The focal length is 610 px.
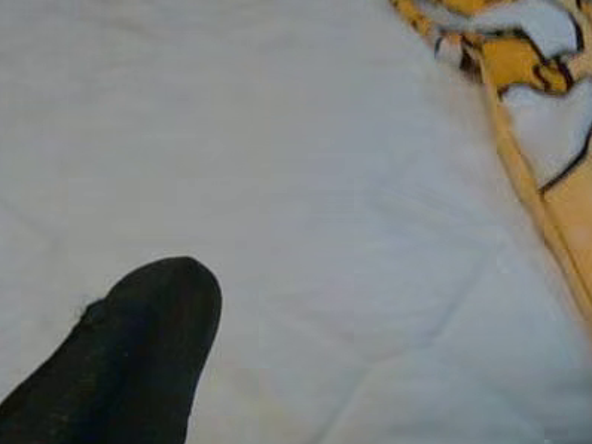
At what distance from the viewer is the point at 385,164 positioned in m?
0.438

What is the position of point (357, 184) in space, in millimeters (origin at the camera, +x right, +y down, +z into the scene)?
(43, -25, 423)

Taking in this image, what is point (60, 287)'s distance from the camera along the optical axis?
0.381m

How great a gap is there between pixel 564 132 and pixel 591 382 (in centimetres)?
17.5

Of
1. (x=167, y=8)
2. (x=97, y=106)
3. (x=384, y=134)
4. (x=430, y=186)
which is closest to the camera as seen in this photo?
(x=430, y=186)

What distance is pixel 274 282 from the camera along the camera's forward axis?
0.361 metres

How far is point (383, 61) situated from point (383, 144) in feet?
0.459

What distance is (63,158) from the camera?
0.494m

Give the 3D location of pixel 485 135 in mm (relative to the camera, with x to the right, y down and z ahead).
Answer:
(143, -65, 452)

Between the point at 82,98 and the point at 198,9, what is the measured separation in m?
0.221

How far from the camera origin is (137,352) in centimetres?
7.2

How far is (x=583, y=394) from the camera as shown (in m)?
0.309

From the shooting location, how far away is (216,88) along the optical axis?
561 millimetres

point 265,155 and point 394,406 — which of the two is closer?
point 394,406

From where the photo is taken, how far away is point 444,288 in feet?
1.125

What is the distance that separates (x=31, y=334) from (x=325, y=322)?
0.165 meters

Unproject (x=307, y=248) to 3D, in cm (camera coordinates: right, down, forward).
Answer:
(0.7, 1.7, 37.9)

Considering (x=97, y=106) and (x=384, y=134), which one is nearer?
(x=384, y=134)

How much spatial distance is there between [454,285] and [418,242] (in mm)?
40

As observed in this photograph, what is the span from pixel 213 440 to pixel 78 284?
0.138 meters

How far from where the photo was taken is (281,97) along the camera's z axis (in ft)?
1.752

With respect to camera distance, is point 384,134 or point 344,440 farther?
point 384,134

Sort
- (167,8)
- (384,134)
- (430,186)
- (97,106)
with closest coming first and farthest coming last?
(430,186), (384,134), (97,106), (167,8)
